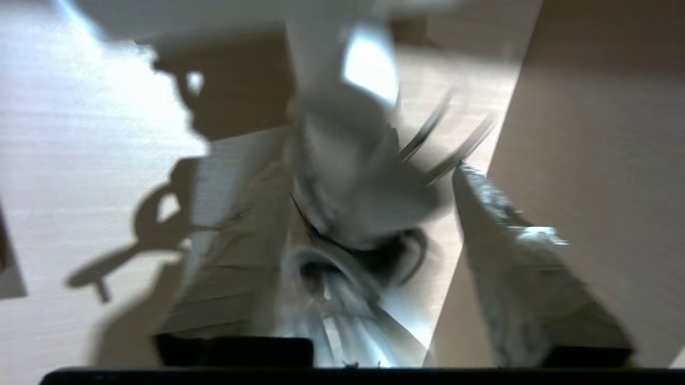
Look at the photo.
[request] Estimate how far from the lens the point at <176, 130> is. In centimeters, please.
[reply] 35.5 centimeters
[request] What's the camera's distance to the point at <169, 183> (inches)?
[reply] 14.7 inches
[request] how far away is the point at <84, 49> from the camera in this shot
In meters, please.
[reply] 0.300 meters
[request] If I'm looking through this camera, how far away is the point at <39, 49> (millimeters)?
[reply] 289 millimeters
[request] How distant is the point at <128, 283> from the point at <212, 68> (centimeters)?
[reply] 26.3 centimeters
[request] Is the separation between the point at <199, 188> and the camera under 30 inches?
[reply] yes
